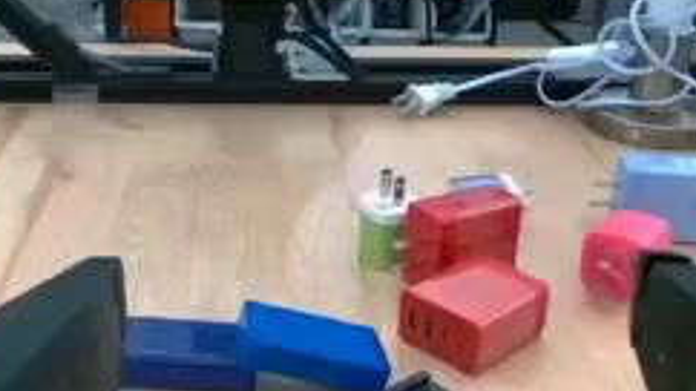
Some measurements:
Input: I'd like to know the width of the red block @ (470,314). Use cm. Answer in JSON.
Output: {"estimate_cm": 6.0}
